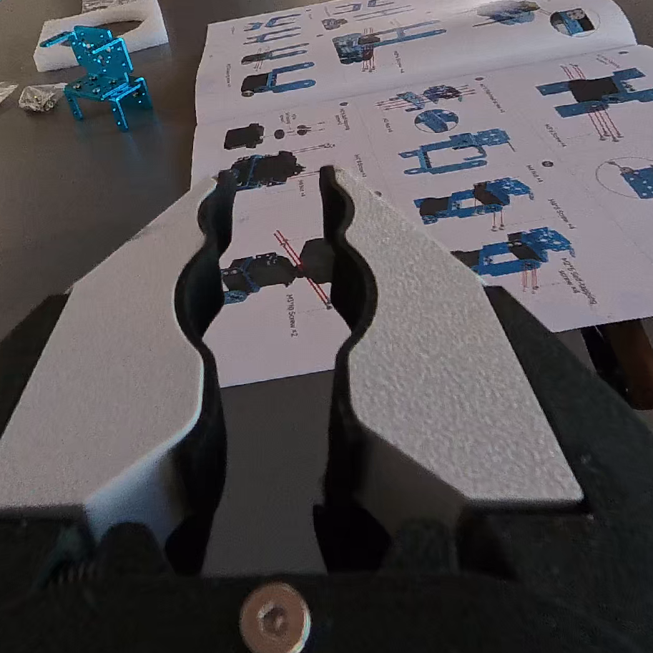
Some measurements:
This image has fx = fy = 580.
Q: In this image, which is closer: the spot at column 194, row 483 or the spot at column 236, row 324?
A: spot at column 194, row 483
Q: Is the spot at column 436, row 98 at less than 200 mm from the camera? (yes/no)
A: No
Q: Between the spot at column 236, row 324 and the spot at column 194, row 483, how far is it in millimeters? Leave out the unit.
A: 158
Q: what's the real distance the spot at column 82, row 192 to the spot at column 228, row 211
[millimeters] Leave out the unit.
A: 228
Q: What distance is there between the spot at column 263, row 460 and the spot at column 459, row 168 in millimeters? Leave out the unit.
A: 176
Q: Find the distance between the spot at column 263, row 460 and the camera. [millimeters] Leave out the unit.
A: 192
Q: between the spot at column 459, row 168 and the spot at column 228, row 211 which is further from camera
A: spot at column 459, row 168
Q: is the camera less than 140 mm away from the spot at column 82, row 192
(yes/no)
A: No
